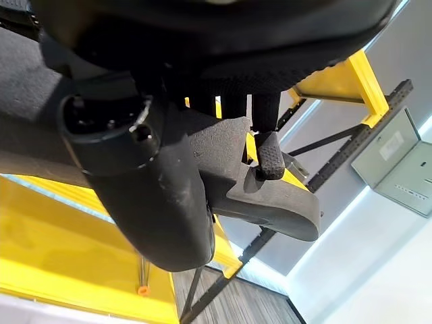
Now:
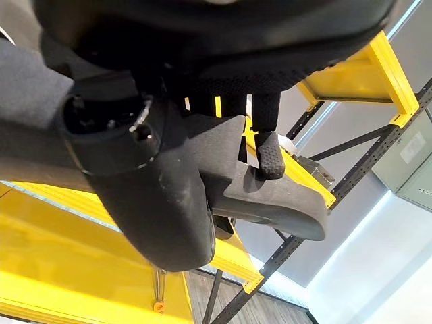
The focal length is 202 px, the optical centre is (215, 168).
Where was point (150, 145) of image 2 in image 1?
on the gripper
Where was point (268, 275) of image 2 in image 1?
[246, 261]
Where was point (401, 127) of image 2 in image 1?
[371, 127]
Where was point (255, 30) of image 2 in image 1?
on the gripper
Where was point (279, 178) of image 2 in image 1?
on the gripper
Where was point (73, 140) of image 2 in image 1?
on the gripper
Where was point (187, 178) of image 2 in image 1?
on the gripper
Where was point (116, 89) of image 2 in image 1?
on the gripper
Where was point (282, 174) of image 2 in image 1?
on the gripper
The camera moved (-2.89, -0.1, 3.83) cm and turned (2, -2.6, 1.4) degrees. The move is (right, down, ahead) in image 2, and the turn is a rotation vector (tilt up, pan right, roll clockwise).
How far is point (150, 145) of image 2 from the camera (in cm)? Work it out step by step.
Same point in image 1: it moves with the camera, so can't triangulate
Depth ≈ 5.2 cm
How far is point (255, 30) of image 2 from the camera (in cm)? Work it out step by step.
Same point in image 1: it moves with the camera, so can't triangulate
Depth ≈ 4.3 cm
